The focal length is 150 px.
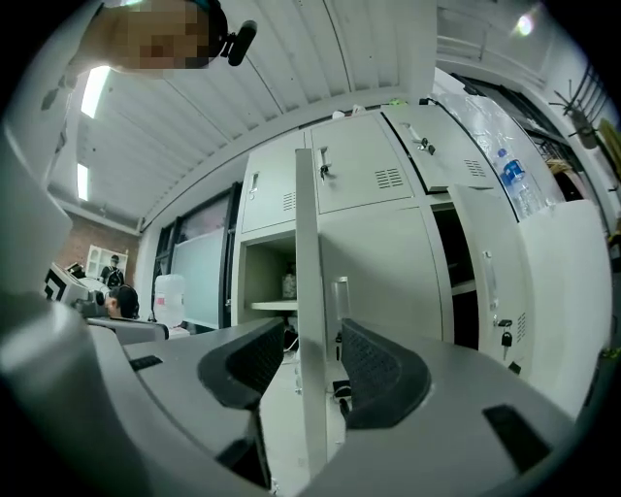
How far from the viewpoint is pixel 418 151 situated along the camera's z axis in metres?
0.314

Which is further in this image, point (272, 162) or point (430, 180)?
point (272, 162)

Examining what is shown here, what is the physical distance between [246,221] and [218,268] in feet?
4.528

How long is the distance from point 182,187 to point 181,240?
91.3cm

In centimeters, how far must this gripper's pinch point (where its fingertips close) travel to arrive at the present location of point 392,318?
26.4

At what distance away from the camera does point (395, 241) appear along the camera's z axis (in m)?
0.311

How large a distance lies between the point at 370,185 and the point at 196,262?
2276mm

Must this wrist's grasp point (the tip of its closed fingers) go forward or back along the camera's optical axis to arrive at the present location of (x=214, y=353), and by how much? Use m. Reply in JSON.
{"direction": "back", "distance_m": 0.063}

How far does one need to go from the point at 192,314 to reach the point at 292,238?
211.7 cm

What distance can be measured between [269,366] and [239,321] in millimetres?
432

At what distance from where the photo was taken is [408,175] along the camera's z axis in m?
0.334

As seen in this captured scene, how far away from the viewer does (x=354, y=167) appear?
0.398 m

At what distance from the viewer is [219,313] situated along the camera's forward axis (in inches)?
50.09

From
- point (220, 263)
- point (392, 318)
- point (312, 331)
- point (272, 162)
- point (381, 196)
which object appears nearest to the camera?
point (312, 331)

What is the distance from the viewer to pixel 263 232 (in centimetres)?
45.5

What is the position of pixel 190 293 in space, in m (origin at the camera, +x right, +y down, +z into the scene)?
(-1.677, 0.634, 1.669)

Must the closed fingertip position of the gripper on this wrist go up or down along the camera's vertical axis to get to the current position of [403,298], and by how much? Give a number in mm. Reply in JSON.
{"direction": "down", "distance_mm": 54}

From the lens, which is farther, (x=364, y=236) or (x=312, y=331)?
(x=364, y=236)

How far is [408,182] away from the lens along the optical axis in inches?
13.02

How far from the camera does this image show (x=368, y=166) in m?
0.383

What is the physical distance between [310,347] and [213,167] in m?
2.184

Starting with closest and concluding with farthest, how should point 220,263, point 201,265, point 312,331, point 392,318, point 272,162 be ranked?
1. point 312,331
2. point 392,318
3. point 272,162
4. point 220,263
5. point 201,265

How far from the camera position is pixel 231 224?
1550 mm

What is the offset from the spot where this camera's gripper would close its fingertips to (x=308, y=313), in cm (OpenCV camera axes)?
(0.5, -0.1, 0.5)

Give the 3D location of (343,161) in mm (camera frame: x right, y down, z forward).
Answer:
(104, -272, 415)

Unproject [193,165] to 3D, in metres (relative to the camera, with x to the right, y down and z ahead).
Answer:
(-1.683, -1.193, 1.611)
